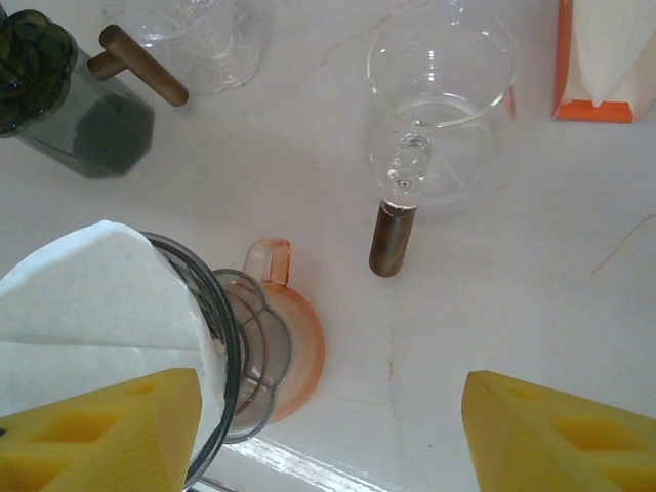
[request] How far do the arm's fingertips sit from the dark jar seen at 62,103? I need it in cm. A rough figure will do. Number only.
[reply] 29
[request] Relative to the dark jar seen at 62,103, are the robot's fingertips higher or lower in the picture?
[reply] lower
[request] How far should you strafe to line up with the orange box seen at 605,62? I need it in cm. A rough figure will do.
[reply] right 18
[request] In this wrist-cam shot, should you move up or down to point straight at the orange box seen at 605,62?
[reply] up
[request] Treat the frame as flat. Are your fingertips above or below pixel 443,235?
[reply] below
